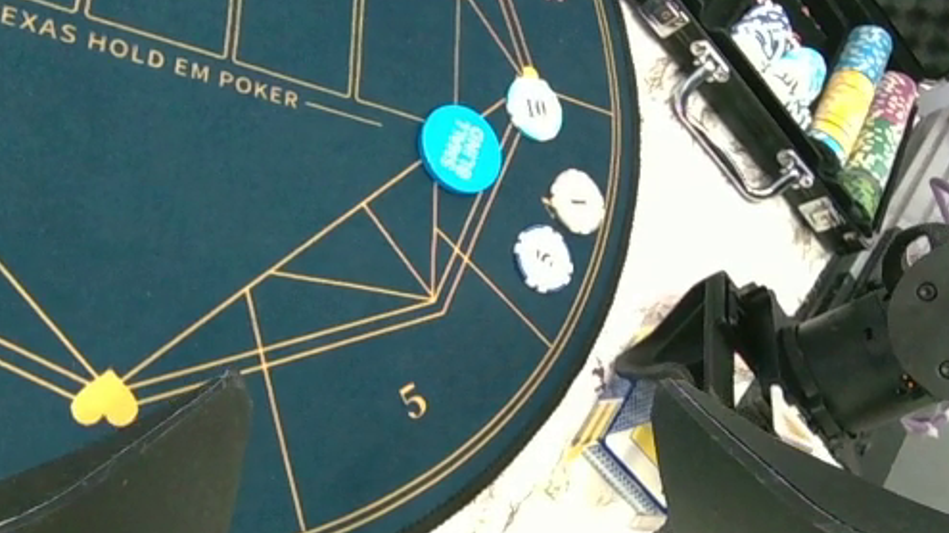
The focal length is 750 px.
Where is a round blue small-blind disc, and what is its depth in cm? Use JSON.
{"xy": [461, 150], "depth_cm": 40.9}
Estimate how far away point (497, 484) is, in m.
0.39
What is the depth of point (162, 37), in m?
0.34
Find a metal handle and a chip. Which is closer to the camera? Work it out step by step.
Metal handle: at (712, 68), depth ≈ 51.7 cm
Chip: at (541, 254), depth ≈ 42.9 cm
Compare the depths: 42.9 < 51.7
Answer: chip
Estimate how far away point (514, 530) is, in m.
0.39
